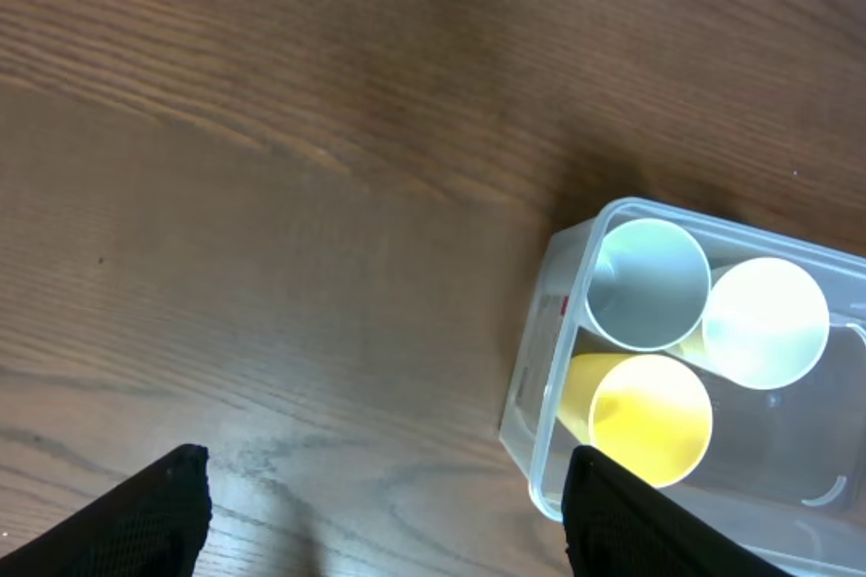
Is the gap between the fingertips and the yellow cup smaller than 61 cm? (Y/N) Y.
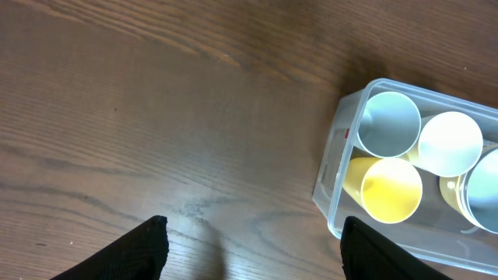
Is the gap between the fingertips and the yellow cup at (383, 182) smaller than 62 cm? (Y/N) Y.
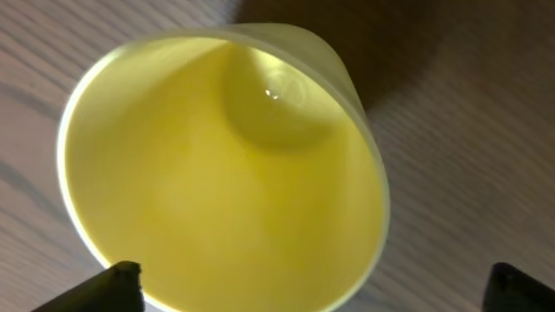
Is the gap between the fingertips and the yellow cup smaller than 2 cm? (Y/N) N.
